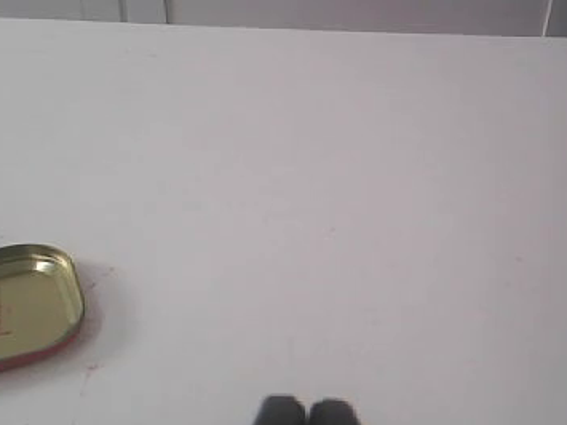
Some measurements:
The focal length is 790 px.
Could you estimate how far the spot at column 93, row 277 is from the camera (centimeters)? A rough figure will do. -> 43
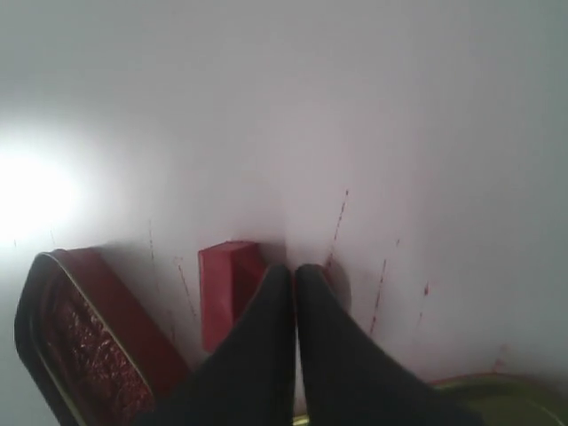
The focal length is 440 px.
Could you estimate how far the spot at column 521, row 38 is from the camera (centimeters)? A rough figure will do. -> 13
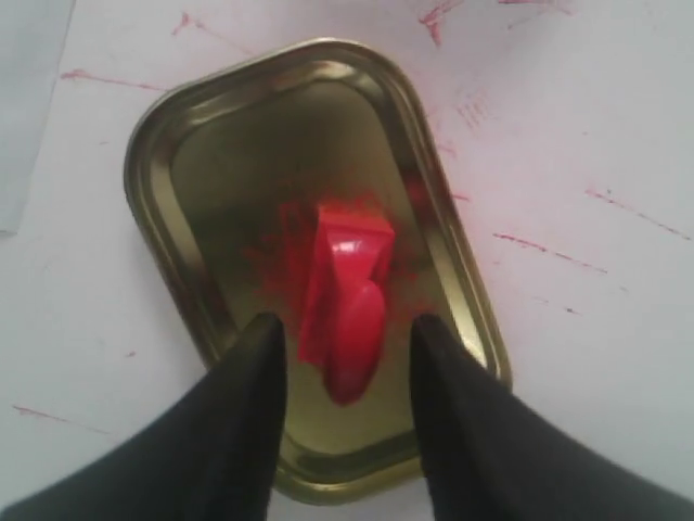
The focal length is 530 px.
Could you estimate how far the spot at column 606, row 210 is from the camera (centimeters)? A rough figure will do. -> 18
